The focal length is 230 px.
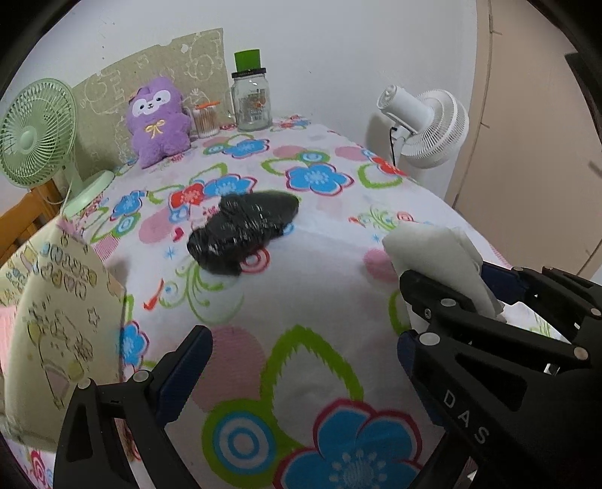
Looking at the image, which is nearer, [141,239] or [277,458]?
[277,458]

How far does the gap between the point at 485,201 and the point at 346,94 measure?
2.769ft

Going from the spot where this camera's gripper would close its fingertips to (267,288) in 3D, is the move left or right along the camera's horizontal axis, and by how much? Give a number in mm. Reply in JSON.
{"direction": "left", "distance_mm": 26}

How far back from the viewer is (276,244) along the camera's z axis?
0.197m

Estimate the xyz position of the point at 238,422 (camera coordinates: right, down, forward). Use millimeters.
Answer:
(-37, 92, 107)

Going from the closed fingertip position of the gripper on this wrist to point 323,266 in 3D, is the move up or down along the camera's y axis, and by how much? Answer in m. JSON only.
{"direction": "up", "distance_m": 0.032}

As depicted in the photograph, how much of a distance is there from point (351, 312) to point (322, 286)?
0.029 m

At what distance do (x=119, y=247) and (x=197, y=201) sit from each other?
11.4 centimetres

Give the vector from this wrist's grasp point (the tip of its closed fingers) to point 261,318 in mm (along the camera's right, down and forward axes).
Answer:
(-28, 3, 22)

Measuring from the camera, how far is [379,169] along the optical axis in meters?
0.287

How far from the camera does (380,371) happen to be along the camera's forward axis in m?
0.125

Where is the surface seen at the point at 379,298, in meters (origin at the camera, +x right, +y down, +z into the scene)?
(0.055, 0.025, 0.159)

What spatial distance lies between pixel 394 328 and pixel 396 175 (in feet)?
0.723

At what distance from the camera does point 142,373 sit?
2.55 inches

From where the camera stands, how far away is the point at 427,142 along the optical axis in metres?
0.524

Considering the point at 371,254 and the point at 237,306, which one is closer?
the point at 237,306

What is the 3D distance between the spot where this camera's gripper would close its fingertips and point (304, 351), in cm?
2.1

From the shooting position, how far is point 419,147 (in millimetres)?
551

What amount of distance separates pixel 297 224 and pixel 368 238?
0.066 meters

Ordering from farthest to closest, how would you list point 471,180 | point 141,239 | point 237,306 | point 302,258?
point 471,180 → point 141,239 → point 302,258 → point 237,306

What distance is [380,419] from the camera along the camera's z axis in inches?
4.10

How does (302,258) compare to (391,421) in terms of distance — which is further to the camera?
(302,258)

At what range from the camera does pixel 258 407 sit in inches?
4.46

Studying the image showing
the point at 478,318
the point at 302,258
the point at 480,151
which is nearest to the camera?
the point at 478,318

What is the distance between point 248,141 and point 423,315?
0.410 metres

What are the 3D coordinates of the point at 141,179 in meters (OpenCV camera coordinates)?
(-0.298, -0.154, 0.330)

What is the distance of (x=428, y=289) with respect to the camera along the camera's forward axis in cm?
10.2
